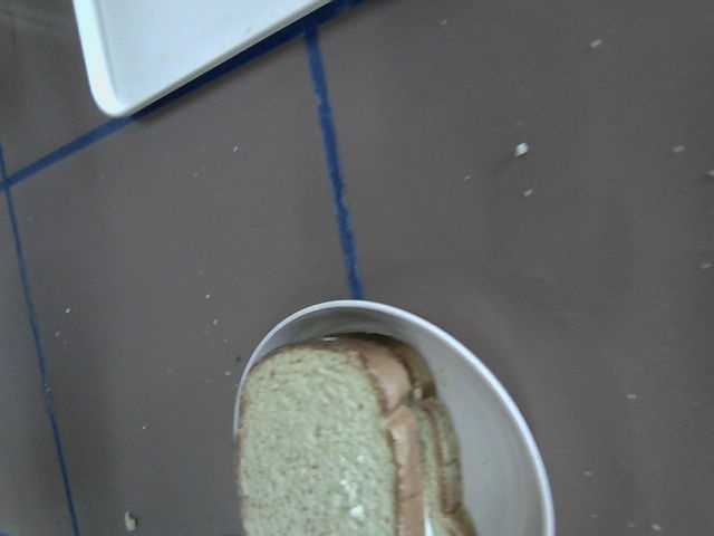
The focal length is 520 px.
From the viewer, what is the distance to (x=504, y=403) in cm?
24.1

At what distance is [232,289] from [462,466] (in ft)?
0.630

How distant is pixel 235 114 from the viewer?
34.1 centimetres

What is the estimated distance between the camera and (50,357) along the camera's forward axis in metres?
0.522

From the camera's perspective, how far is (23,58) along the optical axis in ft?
1.573

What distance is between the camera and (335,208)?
0.308m

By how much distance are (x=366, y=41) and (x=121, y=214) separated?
0.259 m

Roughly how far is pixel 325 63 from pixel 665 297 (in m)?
0.214

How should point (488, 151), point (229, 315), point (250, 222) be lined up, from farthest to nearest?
1. point (229, 315)
2. point (250, 222)
3. point (488, 151)

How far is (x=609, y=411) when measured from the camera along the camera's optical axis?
0.784 ft

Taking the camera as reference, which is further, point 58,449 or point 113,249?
point 58,449

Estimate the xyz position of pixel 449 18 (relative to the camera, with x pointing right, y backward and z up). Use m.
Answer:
(0.045, -0.256, 0.123)

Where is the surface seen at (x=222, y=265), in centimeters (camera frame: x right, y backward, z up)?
(-9.7, -36.7, 0.1)

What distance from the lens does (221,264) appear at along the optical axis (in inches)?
14.47

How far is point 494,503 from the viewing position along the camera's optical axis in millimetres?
276

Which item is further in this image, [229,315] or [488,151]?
[229,315]

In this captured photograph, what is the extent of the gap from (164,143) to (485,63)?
0.247 metres

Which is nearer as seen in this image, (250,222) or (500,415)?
(500,415)

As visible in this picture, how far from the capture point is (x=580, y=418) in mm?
247

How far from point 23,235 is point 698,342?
573 millimetres

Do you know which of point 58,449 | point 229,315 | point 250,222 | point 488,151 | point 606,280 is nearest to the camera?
point 606,280

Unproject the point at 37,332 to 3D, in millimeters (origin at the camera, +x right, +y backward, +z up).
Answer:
(-331, -531, -68)

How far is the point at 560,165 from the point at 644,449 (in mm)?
134
